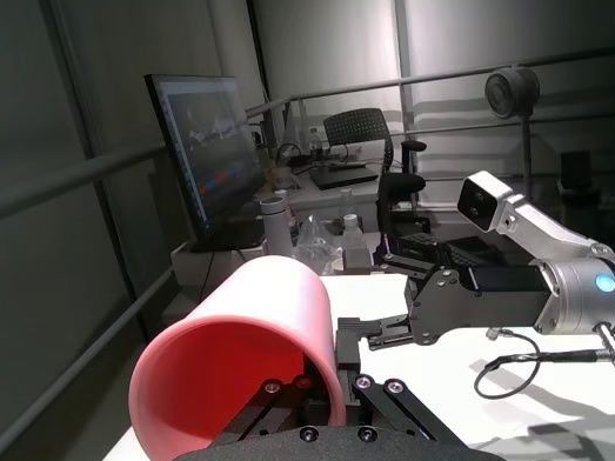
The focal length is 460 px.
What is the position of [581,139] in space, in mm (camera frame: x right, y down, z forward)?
(1883, -627, 3129)

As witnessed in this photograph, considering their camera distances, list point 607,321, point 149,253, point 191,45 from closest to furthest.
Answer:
point 607,321
point 149,253
point 191,45

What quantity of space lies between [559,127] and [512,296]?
3327mm

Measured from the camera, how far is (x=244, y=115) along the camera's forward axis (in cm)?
161.0

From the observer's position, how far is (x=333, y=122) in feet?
10.815

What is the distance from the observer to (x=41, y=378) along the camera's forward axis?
105.5 cm

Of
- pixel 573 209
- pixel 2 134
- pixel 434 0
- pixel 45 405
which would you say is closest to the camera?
pixel 45 405

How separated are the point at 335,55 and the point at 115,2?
214.9 centimetres

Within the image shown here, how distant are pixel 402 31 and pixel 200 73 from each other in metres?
1.670

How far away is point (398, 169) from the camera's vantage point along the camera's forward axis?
356.2 centimetres

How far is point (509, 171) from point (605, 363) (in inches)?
124.24

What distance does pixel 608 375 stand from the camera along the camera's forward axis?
0.472 m

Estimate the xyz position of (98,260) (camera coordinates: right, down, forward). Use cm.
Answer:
(-59.0, 8.4, 129.5)

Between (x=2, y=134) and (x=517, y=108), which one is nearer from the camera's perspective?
(x=2, y=134)

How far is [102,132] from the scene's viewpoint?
1.374m

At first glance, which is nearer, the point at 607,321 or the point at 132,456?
the point at 607,321

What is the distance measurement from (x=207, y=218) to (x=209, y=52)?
5.399 ft

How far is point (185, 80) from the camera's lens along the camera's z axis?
1.104 m

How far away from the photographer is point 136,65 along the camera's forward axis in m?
1.610

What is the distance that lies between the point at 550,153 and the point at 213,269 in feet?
9.450

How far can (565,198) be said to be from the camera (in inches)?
109.35

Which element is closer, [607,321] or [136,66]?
[607,321]

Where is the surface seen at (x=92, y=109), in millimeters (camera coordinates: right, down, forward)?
(-630, -353, 1328)
